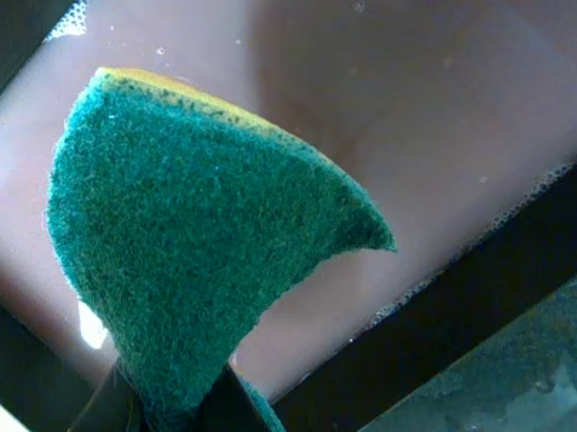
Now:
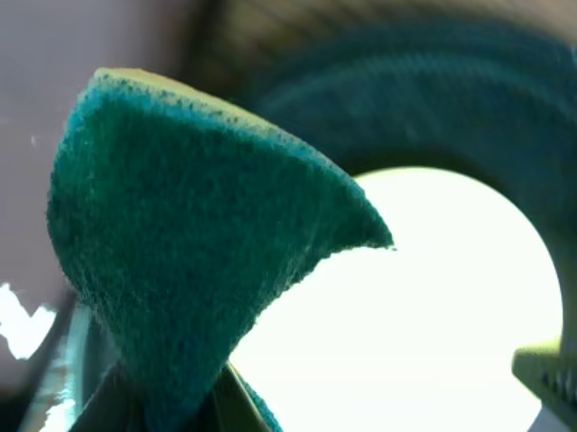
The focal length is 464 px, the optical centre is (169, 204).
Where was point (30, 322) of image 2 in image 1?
hidden
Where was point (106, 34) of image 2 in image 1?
[491, 131]
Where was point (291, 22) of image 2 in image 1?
out of view
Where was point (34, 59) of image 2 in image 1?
[392, 129]
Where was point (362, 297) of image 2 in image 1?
out of view
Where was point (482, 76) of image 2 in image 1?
out of view
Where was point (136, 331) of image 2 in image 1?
on the gripper
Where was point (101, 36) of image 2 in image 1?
[485, 130]
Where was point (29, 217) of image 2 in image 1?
[300, 294]
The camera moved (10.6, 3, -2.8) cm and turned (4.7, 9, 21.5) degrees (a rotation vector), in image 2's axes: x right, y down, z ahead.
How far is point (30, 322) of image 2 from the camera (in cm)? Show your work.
In image 1: hidden, so can't triangulate
Depth ≈ 23.4 cm
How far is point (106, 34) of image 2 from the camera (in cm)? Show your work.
In image 1: (491, 131)
Lens distortion: small
With the camera's turn undone = (491, 131) rotated by (-4.7, -9, -21.5) degrees = (354, 84)
Parallax in x = 354 - 106 = 248 px
Pixels from centre = 354 - 169 = 185 px
Depth = (focal length × move right - pixels from centre × move ahead) / parallax = (464 × 10.6 - 185 × (-2.8)) / 248 = (4918.4 - (-518)) / 248 = 5436.4 / 248 = 21.9 cm
